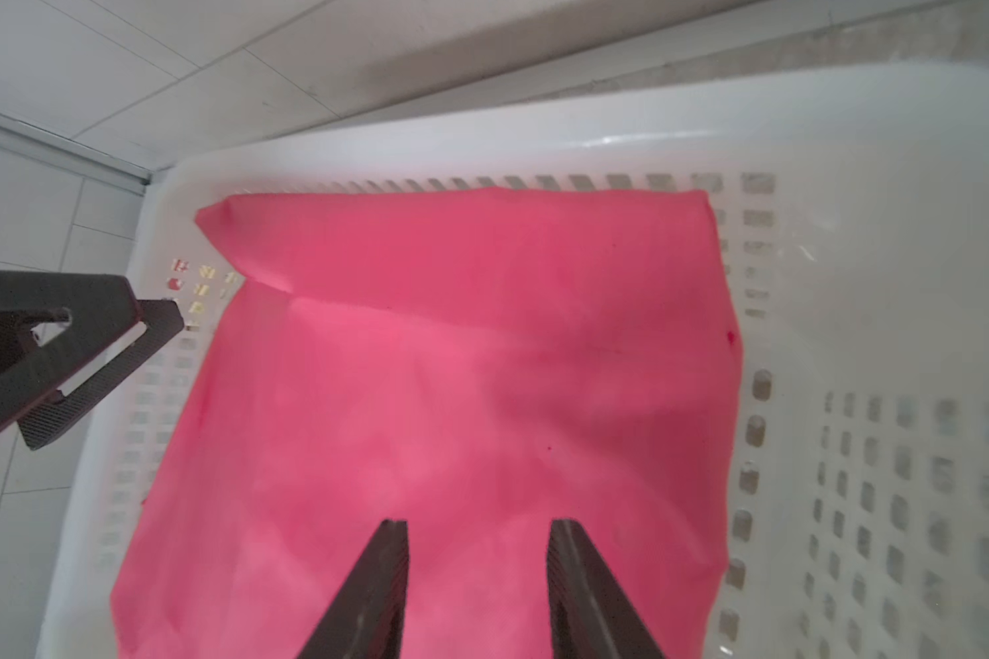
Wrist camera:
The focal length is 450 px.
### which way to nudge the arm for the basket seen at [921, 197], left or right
right

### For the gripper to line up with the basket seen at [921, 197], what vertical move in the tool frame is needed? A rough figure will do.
Go 6 centimeters up.

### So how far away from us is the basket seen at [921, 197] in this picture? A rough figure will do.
The camera is 8 centimeters from the basket seen at [921, 197].

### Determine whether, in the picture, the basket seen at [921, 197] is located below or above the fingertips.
In the picture, the basket seen at [921, 197] is above the fingertips.

